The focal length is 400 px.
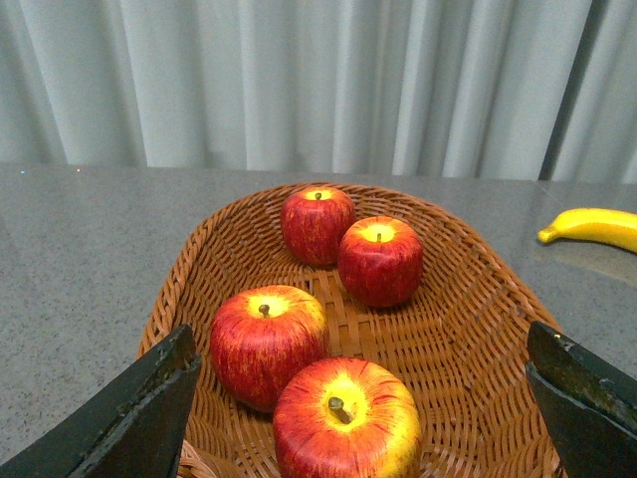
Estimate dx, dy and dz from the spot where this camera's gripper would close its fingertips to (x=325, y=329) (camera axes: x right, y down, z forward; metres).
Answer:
(-0.004, 0.028, 0.131)

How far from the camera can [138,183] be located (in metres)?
0.61

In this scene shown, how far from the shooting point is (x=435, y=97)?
2.054ft

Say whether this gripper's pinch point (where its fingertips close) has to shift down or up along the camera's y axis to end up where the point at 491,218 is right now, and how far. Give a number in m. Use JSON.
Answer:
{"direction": "up", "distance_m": 0.056}

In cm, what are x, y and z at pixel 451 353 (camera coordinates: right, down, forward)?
(9.7, 7.8, 28.7)

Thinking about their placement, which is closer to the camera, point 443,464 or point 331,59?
point 443,464

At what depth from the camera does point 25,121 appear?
0.67 meters

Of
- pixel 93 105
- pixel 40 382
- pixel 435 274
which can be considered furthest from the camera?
pixel 93 105

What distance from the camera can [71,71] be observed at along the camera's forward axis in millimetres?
601

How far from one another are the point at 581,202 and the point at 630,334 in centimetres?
31.5

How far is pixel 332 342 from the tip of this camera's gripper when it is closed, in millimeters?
204

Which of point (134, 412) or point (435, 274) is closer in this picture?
point (134, 412)

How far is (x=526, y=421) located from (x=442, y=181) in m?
0.49

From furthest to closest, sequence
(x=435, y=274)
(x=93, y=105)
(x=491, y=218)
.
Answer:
(x=93, y=105) → (x=491, y=218) → (x=435, y=274)

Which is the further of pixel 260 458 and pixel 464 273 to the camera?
pixel 464 273

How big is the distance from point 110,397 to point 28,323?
0.33 metres

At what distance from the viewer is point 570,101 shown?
2.002 feet

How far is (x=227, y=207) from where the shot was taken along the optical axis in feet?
1.23

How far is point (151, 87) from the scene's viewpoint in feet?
1.97

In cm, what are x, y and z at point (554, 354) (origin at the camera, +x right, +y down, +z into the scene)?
(5.3, 2.4, 8.7)

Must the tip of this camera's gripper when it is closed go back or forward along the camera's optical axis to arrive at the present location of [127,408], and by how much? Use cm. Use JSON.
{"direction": "back", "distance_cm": 3.0}

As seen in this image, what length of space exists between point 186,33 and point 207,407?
55.6cm

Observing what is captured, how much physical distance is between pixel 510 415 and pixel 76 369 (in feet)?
0.95

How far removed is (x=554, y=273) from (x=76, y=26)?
2.356ft

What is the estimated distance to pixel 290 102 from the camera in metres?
0.62

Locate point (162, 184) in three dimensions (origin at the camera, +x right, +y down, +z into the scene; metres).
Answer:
(-0.236, -0.092, 0.603)

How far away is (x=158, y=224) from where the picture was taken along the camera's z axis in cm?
48.4
